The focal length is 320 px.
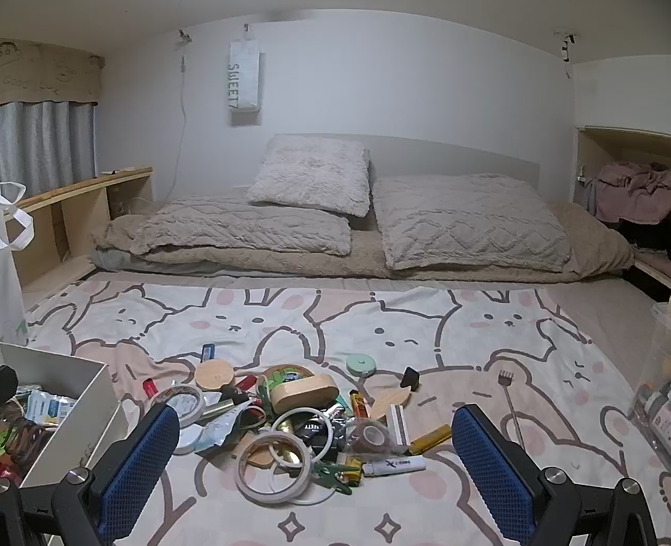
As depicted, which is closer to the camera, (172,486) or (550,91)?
(172,486)

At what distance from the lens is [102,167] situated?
3.897ft

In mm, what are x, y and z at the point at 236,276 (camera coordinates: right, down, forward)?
(-278, 7, 882)

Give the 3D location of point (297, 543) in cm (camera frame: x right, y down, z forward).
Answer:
(-3.4, 26.4, 23.3)

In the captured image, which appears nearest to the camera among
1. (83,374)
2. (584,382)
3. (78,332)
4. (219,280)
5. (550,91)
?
(83,374)

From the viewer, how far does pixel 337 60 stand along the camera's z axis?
107.0cm

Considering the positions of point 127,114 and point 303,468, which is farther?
point 127,114

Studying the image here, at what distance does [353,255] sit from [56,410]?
79.7 cm

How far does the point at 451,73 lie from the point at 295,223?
0.920 m

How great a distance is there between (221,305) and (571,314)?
0.877 m

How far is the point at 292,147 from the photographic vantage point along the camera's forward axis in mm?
1075

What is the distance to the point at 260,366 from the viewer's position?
517 mm

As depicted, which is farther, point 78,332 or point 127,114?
point 127,114

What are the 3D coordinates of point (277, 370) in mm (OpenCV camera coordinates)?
(-94, 158, 501)

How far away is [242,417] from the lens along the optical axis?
385 millimetres

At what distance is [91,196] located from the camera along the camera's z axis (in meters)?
0.888

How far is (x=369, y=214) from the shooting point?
109.8cm

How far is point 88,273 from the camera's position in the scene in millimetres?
821

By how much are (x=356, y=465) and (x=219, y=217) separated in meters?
0.803

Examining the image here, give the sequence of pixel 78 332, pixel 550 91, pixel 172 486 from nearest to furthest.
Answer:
1. pixel 172 486
2. pixel 78 332
3. pixel 550 91

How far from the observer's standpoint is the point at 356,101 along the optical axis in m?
1.140

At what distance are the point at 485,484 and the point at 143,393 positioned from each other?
1.730ft

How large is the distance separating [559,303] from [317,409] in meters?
0.706
